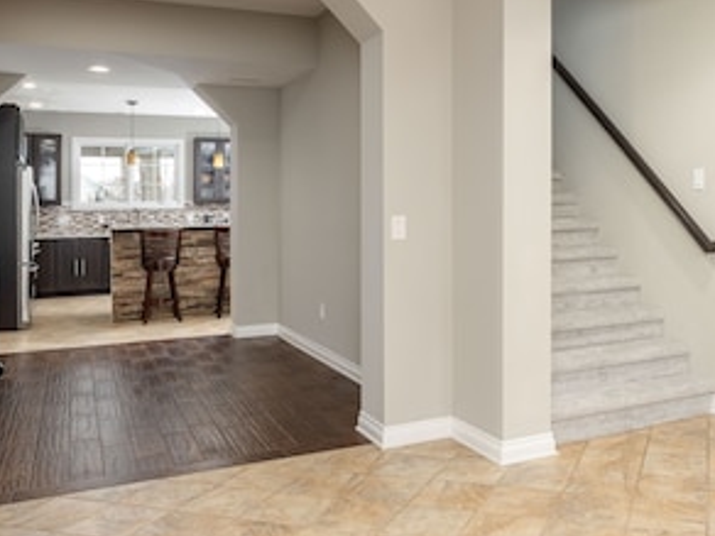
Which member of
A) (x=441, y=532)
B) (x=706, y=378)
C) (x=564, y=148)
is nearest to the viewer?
(x=441, y=532)

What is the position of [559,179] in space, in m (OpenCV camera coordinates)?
(1.46, -0.64, 5.50)

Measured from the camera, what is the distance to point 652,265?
4572 millimetres

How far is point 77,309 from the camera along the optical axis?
9.05 meters

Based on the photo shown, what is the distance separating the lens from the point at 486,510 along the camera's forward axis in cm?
314

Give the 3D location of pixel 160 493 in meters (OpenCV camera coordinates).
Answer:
(-0.78, 0.91, 3.54)

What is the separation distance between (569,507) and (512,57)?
1942 mm

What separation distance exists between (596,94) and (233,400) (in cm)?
300

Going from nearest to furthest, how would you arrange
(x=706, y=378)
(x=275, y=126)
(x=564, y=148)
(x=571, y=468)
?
1. (x=571, y=468)
2. (x=706, y=378)
3. (x=564, y=148)
4. (x=275, y=126)

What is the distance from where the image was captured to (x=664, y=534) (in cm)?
281

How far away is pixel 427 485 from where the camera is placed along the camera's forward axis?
3.44 m

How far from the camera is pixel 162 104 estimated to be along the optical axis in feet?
32.3

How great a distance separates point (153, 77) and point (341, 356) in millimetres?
3045

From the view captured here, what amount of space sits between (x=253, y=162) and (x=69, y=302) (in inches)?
147

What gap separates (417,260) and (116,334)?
4.27 m

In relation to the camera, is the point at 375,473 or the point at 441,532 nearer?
the point at 441,532

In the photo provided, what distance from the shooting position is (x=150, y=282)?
25.7 ft

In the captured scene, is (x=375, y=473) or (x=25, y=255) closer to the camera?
(x=375, y=473)

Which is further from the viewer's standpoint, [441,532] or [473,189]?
[473,189]

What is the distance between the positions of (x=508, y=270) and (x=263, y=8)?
2.95 metres

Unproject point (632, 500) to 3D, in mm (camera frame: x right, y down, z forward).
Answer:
(1117, 935, 3134)

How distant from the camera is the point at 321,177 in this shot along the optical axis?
587cm

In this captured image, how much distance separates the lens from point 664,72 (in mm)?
4388
